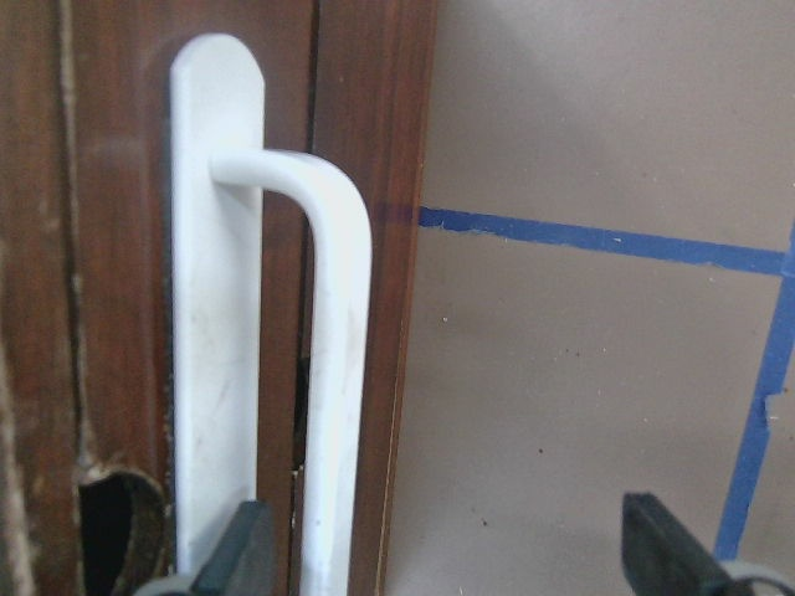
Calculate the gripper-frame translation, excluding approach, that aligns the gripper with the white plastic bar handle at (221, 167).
46 mm left; 88 mm up

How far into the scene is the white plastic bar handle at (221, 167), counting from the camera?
approx. 112 mm

